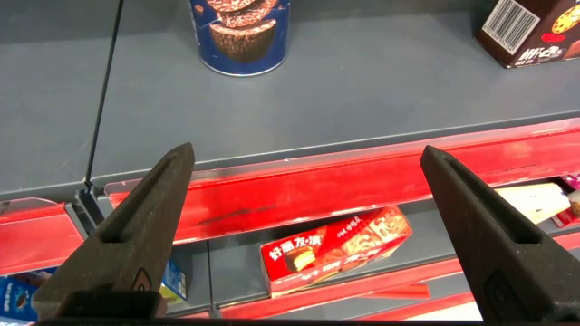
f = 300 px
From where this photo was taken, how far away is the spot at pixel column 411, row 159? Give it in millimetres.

Somewhere near 184 mm.

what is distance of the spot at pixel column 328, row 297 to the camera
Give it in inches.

20.1 in or so.

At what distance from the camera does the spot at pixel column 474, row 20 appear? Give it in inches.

Approximately 10.0 in.

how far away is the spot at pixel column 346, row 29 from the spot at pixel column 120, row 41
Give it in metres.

0.178 m

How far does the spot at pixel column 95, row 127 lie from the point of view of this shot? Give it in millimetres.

Approximately 180 mm.

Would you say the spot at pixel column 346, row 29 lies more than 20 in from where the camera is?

No

